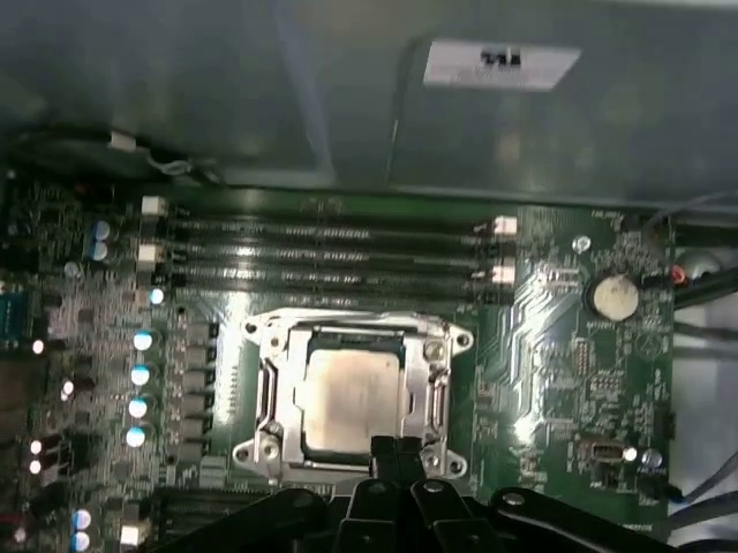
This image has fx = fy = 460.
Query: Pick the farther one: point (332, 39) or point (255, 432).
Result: Point (255, 432)
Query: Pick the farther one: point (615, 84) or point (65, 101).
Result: Point (65, 101)
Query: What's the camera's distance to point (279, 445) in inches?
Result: Approx. 8 inches
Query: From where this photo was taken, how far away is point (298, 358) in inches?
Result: Approx. 8 inches
